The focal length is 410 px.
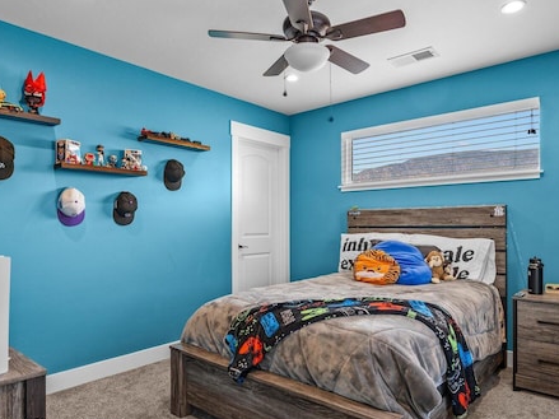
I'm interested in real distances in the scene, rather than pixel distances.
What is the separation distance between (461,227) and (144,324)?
287cm

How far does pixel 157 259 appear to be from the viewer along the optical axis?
3.65 metres

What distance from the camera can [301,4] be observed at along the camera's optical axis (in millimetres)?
1983

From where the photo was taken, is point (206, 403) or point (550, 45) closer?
point (206, 403)

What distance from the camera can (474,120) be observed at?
3.64 meters

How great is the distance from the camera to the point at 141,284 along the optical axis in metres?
3.54

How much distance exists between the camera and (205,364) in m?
2.36

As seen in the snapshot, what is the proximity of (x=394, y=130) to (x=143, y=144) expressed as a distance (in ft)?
7.84

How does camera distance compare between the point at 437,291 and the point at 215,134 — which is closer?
the point at 437,291

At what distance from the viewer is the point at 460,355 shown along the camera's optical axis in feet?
7.01

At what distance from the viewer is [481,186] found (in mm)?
3518

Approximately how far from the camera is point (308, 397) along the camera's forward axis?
72.6 inches

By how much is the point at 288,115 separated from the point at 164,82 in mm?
1701

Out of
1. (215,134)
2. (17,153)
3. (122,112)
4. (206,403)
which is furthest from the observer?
(215,134)

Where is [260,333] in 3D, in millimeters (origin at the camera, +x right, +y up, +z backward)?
(-98, -643, -2137)

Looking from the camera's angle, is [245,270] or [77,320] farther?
[245,270]

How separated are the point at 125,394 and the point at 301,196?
2.80 meters

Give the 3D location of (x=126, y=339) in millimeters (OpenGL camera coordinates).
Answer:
(-1257, -1072, -3415)

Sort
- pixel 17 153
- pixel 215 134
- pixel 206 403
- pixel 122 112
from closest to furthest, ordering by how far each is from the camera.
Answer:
pixel 206 403 → pixel 17 153 → pixel 122 112 → pixel 215 134

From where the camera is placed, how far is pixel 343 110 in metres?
4.54

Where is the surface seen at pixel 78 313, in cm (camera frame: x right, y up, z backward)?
(-150, -78, -311)

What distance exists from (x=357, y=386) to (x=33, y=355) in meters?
2.33

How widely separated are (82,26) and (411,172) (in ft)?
9.90
